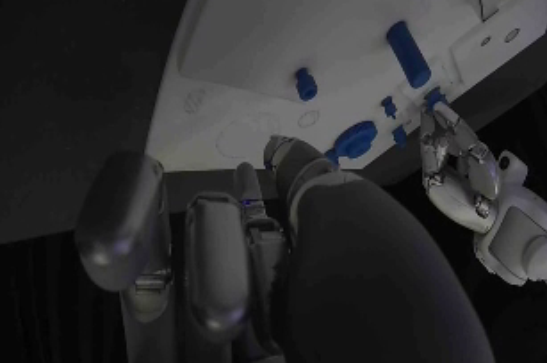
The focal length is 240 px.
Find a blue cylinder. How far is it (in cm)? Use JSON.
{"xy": [416, 68], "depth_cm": 14.2}
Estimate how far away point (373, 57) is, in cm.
17.2
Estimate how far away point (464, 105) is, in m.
0.394
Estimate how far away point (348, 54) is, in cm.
16.0
